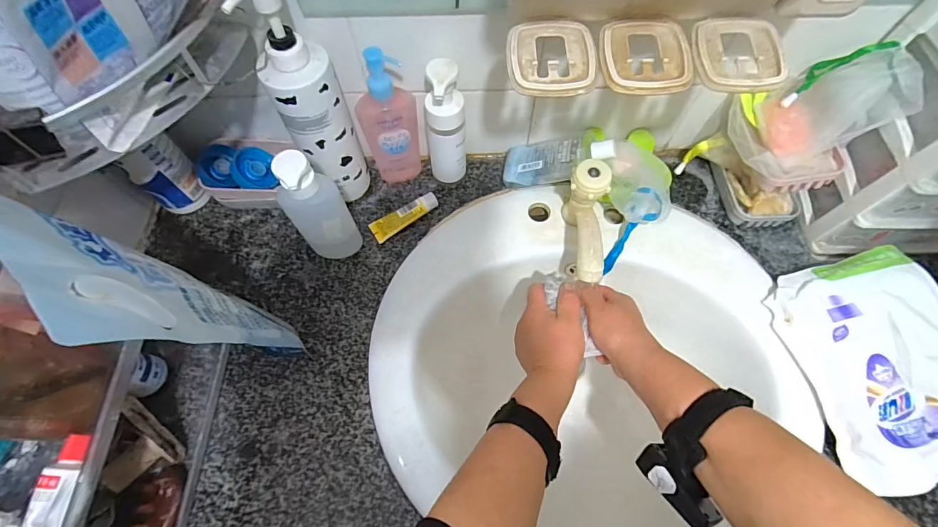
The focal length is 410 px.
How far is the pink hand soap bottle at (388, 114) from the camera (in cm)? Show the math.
Edge pixels: (378, 47), (391, 182)
Physical size: about 16.4 cm
Size in the image = sqrt((391 - 378)^2 + (182 - 47)^2) = 136 px
Depth = focal length * physical size / size in the image = 410 * 16.4 / 136 = 49.4 cm
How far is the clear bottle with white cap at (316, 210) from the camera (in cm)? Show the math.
Edge pixels: (276, 154), (352, 255)
Physical size: about 14.0 cm
Size in the image = sqrt((352 - 276)^2 + (255 - 154)^2) = 126 px
Depth = focal length * physical size / size in the image = 410 * 14.0 / 126 = 45.6 cm
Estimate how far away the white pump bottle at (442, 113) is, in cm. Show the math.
Edge pixels: (441, 58), (448, 183)
Physical size: about 15.3 cm
Size in the image = sqrt((448 - 441)^2 + (183 - 58)^2) = 125 px
Depth = focal length * physical size / size in the image = 410 * 15.3 / 125 = 50.2 cm
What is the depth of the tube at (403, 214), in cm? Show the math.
Edge pixels: (373, 235), (436, 198)
Physical size: about 9.7 cm
Size in the image = sqrt((436 - 373)^2 + (235 - 198)^2) = 73 px
Depth = focal length * physical size / size in the image = 410 * 9.7 / 73 = 54.5 cm
